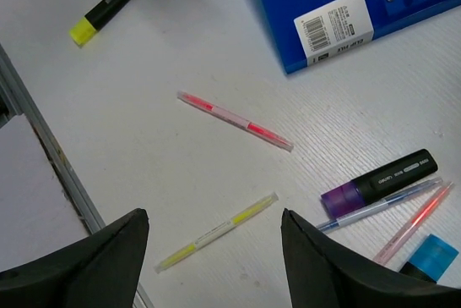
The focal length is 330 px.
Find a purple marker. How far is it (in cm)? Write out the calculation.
Position in the image: (369, 188)
Edges: (326, 207), (433, 159)
Size in pixels = √((433 − 326)² + (207 − 159)²) = 117 px
Actual size ≈ 10.5 cm
Distance = focal length × actual size / size in pixels = 330 × 10.5 / 117 = 29.6 cm
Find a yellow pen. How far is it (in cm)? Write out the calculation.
Position in the image: (266, 201)
Edges: (155, 270), (276, 196)
Size in pixels = √((276 − 155)² + (270 − 196)²) = 142 px
Actual size ≈ 15.5 cm
Distance = focal length × actual size / size in pixels = 330 × 15.5 / 142 = 36.0 cm
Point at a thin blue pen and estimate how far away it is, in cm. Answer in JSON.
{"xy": [412, 192], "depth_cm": 30.3}
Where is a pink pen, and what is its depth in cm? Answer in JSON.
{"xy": [189, 99], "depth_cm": 39.3}
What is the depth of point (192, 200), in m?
0.37
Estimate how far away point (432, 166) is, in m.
0.30
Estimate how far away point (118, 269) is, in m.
0.11
